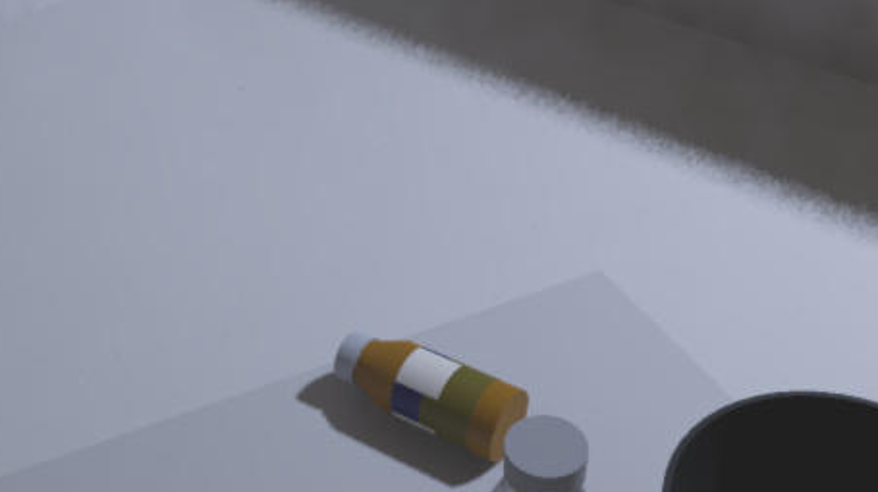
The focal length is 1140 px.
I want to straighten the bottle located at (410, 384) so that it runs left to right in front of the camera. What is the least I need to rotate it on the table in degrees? 32
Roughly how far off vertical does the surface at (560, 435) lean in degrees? 90
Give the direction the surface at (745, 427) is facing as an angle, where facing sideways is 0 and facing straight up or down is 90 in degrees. 2
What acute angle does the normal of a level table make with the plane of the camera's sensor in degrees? 37
